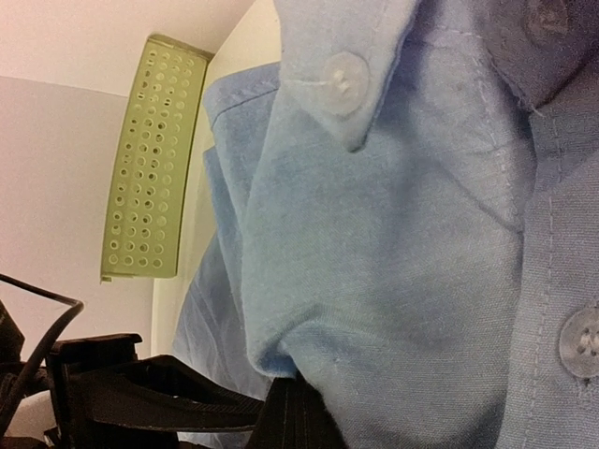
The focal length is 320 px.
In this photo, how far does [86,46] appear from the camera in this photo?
0.325 metres

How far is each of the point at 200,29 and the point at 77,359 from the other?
34.9cm

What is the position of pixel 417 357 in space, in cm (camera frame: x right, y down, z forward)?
(2.9, 3.1, 6.7)

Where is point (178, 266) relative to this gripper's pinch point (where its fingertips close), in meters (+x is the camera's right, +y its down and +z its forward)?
(-0.122, -0.008, 0.236)

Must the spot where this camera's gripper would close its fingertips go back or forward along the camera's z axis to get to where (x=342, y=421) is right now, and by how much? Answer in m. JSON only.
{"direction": "back", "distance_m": 0.020}

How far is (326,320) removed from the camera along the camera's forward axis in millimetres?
81

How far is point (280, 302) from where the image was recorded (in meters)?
0.086

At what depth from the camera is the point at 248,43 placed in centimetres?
23.7

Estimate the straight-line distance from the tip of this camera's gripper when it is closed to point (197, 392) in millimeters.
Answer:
68

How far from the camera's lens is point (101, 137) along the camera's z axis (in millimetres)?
456

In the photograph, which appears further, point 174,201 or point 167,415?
point 174,201

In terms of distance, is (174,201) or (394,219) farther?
(174,201)

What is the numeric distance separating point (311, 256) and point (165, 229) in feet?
0.904

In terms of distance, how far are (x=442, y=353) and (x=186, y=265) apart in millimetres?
271

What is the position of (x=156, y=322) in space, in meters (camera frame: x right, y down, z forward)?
(-0.203, 0.145, 0.436)

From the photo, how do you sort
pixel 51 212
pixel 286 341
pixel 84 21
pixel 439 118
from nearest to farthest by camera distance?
pixel 439 118
pixel 286 341
pixel 84 21
pixel 51 212

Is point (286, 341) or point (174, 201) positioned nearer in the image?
point (286, 341)

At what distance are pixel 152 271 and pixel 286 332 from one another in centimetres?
27.0

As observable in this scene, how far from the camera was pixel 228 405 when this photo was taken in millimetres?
116

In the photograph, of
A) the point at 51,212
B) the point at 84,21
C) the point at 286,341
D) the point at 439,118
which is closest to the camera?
the point at 439,118

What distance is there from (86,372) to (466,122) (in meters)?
0.163

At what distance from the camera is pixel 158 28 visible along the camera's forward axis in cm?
30.8

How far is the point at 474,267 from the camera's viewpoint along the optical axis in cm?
6.1

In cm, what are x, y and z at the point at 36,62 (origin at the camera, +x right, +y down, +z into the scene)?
(-39.4, -25.0, 33.9)

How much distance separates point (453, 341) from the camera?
6.2cm

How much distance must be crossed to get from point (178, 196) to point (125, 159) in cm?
7.0

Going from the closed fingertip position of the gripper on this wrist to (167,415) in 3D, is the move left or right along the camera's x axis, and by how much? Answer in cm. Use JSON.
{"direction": "left", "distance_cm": 4.9}
